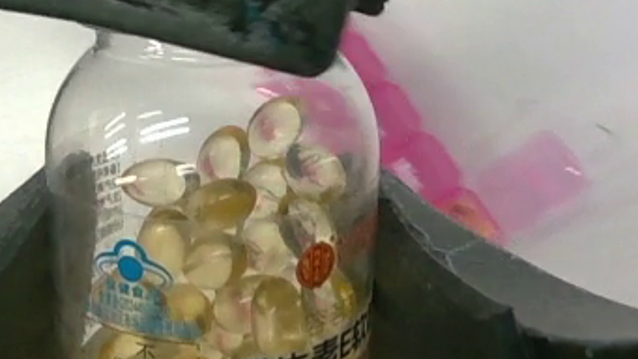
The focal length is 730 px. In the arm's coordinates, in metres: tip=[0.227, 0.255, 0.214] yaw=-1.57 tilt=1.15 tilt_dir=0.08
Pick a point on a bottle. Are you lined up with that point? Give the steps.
Bottle: pixel (216, 230)
Going straight down, the gripper lands at: (217, 165)
Gap right in the picture ≈ 0.011 m
Gap up in the picture ≈ -0.016 m
Picture right, in the arm's axes = (cos(yaw), sin(yaw)) = (cos(-1.57), sin(-1.57)) = (0.001, -1.000)
Picture up, in the arm's axes = (-sin(yaw), cos(yaw)) = (1.000, 0.001)
Move = gap right × picture right + gap up × picture up = 0.011 × (0.001, -1.000) + (-0.016) × (1.000, 0.001) = (-0.016, -0.011) m
New position = tip + move = (0.227, 0.255) + (-0.016, -0.011) = (0.211, 0.244) m
Length of the move = √((-0.016)² + (-0.011)²) = 0.019 m
Lined up (within 0.02 m)? 0.019 < 0.02, so yes
